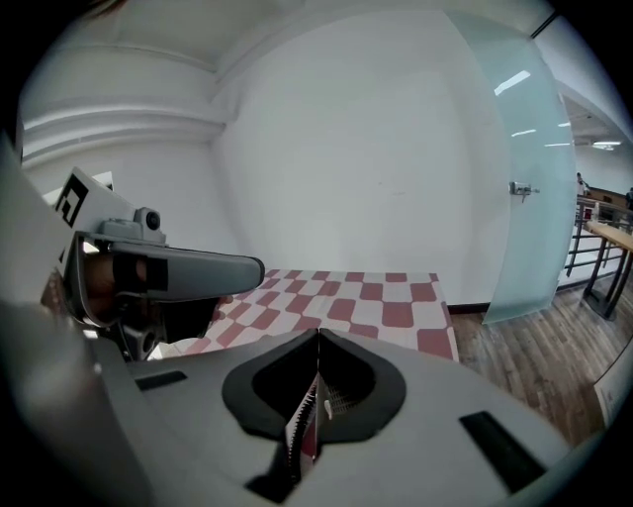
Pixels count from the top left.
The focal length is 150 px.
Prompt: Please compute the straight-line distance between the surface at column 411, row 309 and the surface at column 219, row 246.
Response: Roughly 169.1 cm in a straight line.

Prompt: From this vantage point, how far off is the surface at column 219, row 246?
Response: About 141.0 cm.

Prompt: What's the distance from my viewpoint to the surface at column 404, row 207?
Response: About 84.8 cm from the camera.

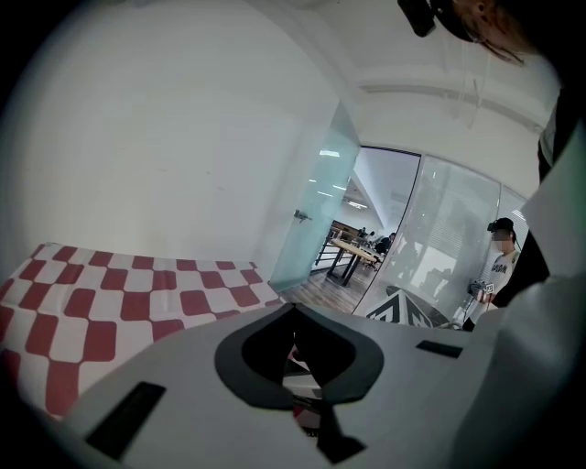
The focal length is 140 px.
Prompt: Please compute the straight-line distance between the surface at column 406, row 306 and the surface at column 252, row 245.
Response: Roughly 125.7 cm in a straight line.

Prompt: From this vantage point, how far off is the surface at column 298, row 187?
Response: About 133.3 cm.

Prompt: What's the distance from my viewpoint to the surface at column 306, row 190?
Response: About 135.2 cm from the camera.

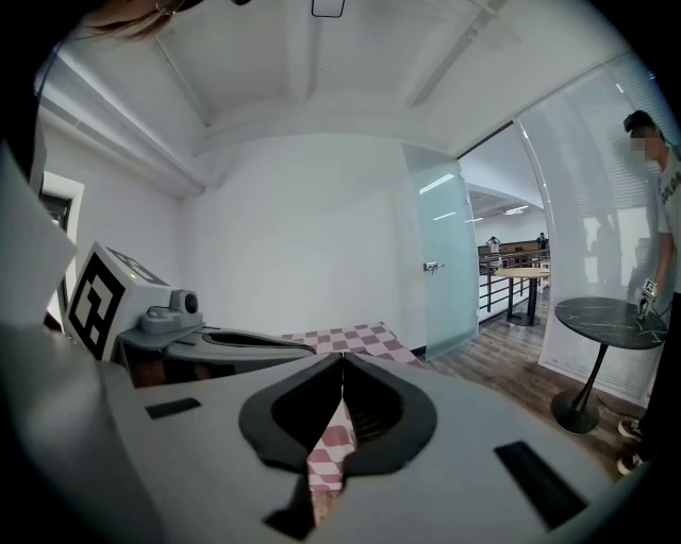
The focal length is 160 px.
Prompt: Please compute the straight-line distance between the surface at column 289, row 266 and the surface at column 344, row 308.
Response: Roughly 61.7 cm in a straight line.

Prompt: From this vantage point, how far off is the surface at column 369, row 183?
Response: About 142.6 cm.

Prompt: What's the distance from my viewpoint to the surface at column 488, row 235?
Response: About 224.8 cm from the camera.

